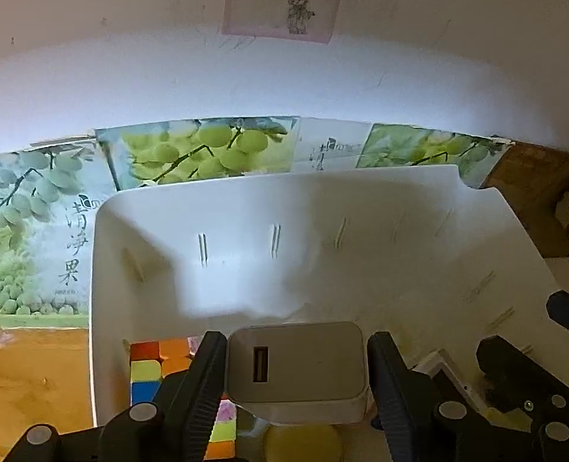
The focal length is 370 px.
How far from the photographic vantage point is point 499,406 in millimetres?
230

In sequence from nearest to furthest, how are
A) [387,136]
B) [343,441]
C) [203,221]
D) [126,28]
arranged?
[126,28] < [343,441] < [203,221] < [387,136]

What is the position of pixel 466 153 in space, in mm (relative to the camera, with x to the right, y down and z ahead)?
(173, -76, 312)

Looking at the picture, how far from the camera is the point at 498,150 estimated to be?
30.9cm

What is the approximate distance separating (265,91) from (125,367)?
0.204 meters

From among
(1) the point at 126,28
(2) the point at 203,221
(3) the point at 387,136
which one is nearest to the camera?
(1) the point at 126,28

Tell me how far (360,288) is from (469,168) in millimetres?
169

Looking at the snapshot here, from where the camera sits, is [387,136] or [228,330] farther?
[387,136]

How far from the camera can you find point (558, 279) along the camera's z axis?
0.297 m

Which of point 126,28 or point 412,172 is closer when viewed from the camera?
point 126,28

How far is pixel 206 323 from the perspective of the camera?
0.263 m

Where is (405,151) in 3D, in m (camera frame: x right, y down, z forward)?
(0.106, -0.071, 0.304)

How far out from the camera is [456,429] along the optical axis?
6.4 cm

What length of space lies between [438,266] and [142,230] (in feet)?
0.860

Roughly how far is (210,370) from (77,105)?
0.222 metres

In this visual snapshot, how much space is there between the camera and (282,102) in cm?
25.4

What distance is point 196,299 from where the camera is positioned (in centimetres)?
27.4

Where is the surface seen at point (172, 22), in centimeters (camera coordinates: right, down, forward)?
(-7.0, -13.0, 19.4)

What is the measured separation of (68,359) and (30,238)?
0.441 feet

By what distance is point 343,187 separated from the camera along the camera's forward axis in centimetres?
26.8

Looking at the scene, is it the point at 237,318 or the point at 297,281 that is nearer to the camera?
the point at 237,318

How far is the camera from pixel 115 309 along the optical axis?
0.204 m

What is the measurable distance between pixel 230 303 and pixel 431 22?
258 millimetres
